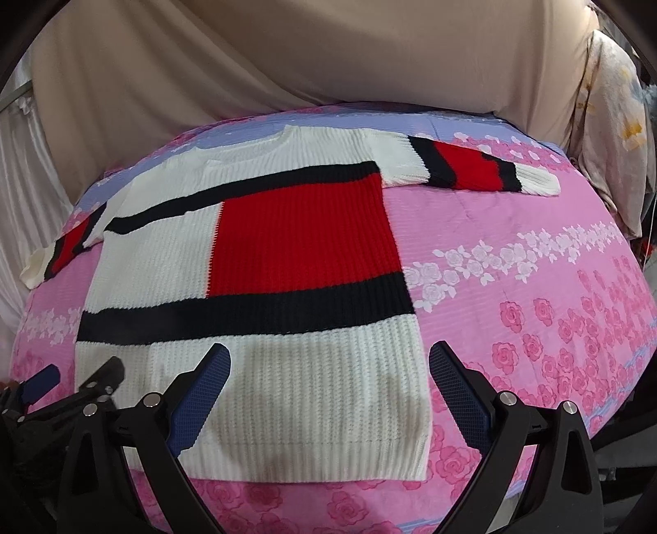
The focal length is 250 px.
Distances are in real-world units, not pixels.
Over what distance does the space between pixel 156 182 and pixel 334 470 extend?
20.21 inches

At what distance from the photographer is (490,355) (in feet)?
0.653

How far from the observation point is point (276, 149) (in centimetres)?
40.3

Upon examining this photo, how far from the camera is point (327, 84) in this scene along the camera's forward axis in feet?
1.588

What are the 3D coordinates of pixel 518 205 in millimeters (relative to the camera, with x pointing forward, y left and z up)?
(322, -313, 114)

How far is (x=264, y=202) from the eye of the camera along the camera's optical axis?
32.0cm

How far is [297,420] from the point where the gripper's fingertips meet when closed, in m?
0.094

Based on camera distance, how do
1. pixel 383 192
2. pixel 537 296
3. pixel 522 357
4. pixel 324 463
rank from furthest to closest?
pixel 383 192
pixel 537 296
pixel 522 357
pixel 324 463

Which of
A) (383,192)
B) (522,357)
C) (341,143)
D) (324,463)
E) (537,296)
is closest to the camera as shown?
(324,463)

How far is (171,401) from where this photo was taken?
6.8 centimetres

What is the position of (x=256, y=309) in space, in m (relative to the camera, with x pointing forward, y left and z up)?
(0.232, 0.069, -0.033)

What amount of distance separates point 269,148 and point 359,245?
0.278m

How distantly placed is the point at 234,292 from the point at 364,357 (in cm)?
14.1

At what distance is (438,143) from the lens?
40.6 centimetres

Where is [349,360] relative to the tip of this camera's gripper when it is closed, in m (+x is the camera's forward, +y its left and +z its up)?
(0.073, -0.016, -0.034)

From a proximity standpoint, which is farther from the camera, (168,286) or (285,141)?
(285,141)

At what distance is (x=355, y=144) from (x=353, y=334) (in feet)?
1.090

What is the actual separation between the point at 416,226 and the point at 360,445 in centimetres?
24.8

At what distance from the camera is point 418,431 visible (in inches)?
6.32

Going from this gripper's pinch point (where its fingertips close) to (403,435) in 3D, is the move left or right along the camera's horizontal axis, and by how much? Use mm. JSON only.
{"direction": "right", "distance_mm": 56}

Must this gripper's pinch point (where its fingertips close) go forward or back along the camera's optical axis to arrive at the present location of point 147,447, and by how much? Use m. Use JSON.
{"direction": "back", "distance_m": 0.085}

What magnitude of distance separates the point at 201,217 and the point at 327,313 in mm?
222

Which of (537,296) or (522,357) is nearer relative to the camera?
(522,357)

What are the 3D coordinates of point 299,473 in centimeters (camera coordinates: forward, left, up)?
(15.0, 2.3, -15.2)

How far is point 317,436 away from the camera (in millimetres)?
167

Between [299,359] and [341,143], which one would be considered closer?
[299,359]

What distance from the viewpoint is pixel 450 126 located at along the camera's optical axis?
1.547ft
